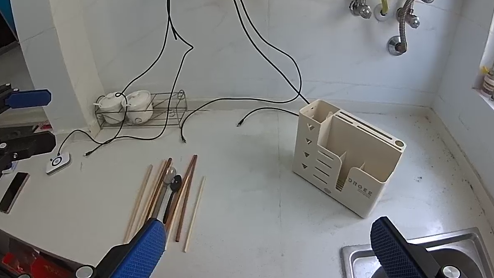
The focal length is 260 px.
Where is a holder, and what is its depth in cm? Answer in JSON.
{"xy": [346, 157], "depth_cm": 51.3}
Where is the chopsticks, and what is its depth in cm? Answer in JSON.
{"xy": [176, 204], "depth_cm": 52.6}
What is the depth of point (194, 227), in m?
0.49
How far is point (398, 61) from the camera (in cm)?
68.4
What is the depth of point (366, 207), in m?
0.48
